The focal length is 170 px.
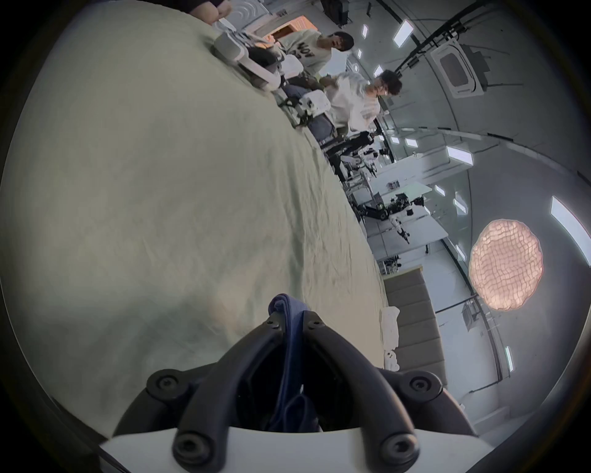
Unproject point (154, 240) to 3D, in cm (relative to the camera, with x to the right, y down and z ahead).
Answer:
(-9.7, 0.3, 9.4)

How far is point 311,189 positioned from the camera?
434 millimetres

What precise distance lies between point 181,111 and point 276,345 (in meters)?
0.24

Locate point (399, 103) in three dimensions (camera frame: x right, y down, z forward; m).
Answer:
(4.146, -5.376, 4.808)

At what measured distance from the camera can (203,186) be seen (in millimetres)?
149

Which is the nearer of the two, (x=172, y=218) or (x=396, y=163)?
(x=172, y=218)

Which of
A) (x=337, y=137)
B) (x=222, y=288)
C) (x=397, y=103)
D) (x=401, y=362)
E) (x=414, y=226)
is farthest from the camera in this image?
(x=397, y=103)

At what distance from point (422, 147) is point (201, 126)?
766.1 centimetres

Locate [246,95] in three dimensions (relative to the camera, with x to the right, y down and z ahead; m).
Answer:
(-0.114, -0.323, 0.302)

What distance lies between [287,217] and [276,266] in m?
0.10

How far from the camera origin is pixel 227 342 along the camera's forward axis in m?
0.11

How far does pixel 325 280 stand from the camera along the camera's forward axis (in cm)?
32.0

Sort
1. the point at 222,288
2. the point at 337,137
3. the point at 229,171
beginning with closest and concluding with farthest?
the point at 222,288 → the point at 229,171 → the point at 337,137

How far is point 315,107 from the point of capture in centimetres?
56.2

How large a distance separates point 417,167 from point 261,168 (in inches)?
262.35

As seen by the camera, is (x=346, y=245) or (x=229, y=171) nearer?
(x=229, y=171)

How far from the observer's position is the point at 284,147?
38.0cm

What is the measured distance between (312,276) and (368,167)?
421.4 cm

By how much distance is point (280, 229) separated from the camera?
0.797 ft

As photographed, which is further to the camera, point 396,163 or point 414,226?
point 396,163

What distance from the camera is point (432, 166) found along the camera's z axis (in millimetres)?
4582

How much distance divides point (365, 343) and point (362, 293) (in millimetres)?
184

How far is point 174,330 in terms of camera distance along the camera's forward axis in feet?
0.28
